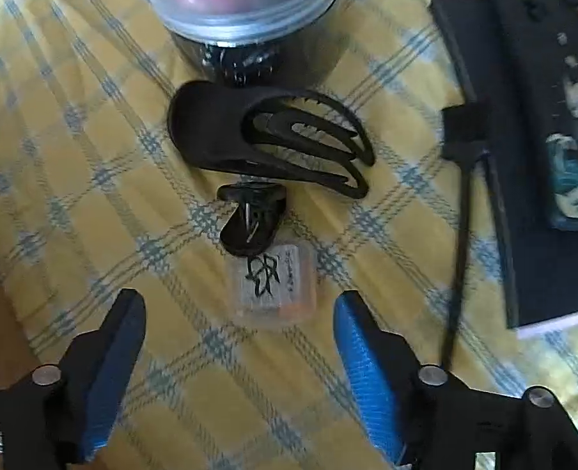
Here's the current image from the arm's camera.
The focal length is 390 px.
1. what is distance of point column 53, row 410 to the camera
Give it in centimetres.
approx. 6.4 cm
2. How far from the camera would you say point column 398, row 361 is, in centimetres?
approx. 8.7 cm
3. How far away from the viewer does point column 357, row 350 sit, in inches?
approx. 3.9 in
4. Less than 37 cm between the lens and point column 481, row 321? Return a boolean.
true
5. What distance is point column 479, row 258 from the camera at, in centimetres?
approx. 15.6 cm
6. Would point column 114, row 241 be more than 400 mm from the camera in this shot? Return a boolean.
false
